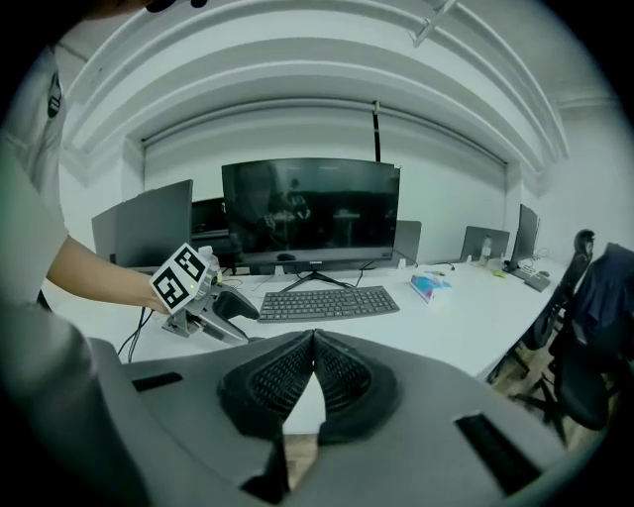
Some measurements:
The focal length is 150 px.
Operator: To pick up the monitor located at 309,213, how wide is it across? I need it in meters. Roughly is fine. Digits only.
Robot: 0.35
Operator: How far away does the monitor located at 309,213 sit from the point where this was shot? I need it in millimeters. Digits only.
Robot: 482
